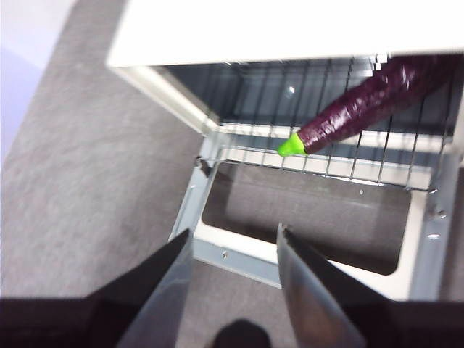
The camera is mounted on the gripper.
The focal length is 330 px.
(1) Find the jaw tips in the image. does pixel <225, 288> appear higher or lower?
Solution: lower
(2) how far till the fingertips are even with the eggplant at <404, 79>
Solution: approx. 5.7 inches
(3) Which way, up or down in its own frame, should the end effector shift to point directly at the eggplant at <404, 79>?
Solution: up
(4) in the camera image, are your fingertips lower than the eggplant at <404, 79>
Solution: yes
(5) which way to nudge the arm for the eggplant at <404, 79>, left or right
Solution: right
